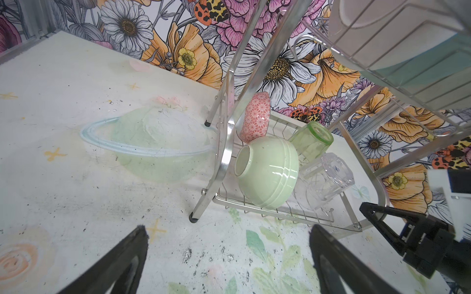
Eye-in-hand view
### In which direction and by how much should the end effector translate sideways to align with the pink patterned bowl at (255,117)? Round it.
right 0.05 metres

### distance from camera to the pink patterned bowl? Round it.
roughly 0.27 metres

### Lateral shift needed to align the end effector with the green tumbler? Round it.
right 0.17 metres

